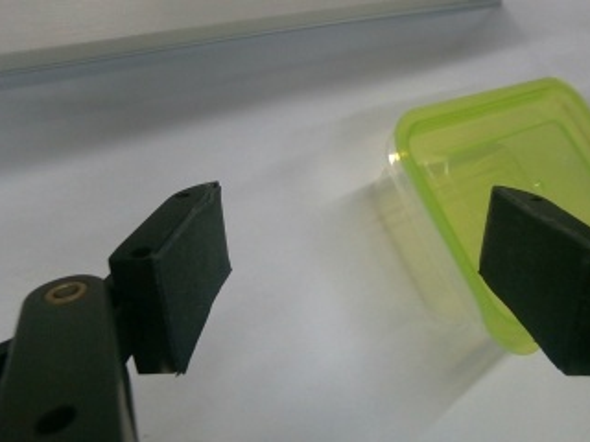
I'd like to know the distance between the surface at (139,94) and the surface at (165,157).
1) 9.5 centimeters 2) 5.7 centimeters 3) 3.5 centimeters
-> 3
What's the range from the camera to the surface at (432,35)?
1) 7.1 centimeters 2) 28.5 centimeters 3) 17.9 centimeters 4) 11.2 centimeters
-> 2
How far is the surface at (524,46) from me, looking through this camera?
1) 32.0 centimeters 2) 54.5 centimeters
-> 1
